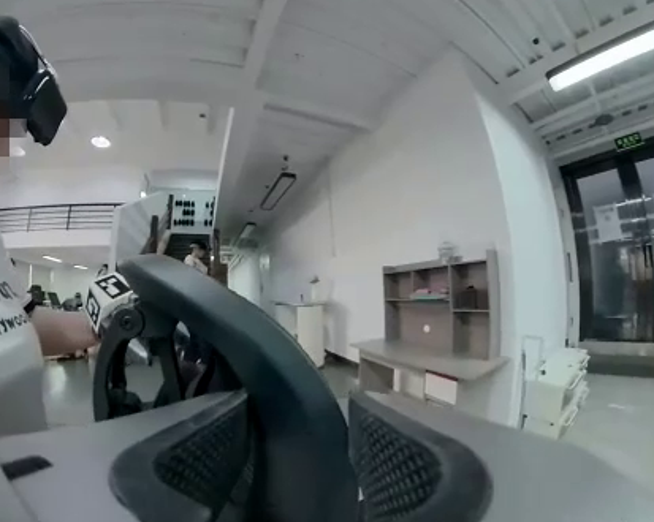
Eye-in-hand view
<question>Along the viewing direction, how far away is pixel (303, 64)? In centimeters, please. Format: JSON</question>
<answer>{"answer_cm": 152.9}</answer>
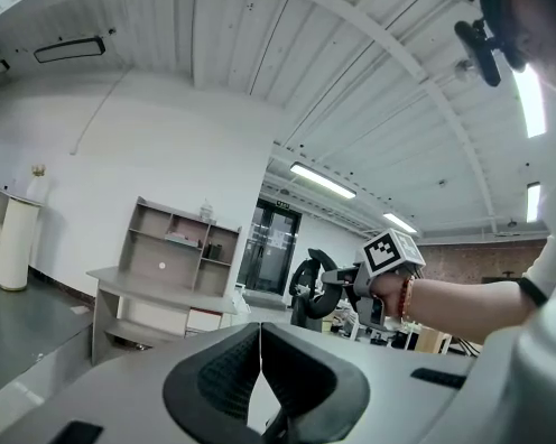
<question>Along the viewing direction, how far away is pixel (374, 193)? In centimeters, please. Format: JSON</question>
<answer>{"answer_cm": 310.3}</answer>
